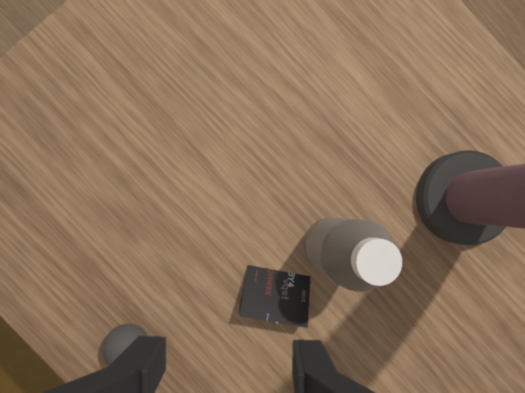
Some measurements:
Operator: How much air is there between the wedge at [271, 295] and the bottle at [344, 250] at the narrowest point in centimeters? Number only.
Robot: 0.9
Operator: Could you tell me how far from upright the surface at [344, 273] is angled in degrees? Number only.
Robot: 27
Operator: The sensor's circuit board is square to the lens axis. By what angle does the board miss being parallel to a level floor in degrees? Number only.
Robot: 4
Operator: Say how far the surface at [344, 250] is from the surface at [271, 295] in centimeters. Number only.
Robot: 11.9
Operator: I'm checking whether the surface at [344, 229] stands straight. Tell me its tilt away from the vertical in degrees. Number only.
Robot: 26
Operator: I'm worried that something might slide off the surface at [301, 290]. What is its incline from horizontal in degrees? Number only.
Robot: 33
